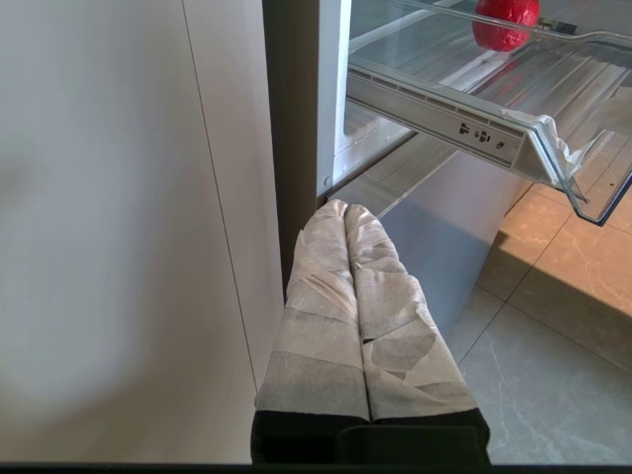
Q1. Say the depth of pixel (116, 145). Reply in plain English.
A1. Pixel (116, 145) is at a depth of 24.6 cm.

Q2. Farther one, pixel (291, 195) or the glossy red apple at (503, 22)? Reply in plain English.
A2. Comparing how far pixel (291, 195) and the glossy red apple at (503, 22) are from the camera, the farther is the glossy red apple at (503, 22).

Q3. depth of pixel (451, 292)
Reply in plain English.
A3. The z-distance from the camera to pixel (451, 292) is 94.0 cm.

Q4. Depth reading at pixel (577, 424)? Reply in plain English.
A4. The camera sees pixel (577, 424) at a depth of 102.6 cm.

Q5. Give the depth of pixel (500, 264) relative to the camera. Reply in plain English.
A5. Pixel (500, 264) is at a depth of 137.4 cm.

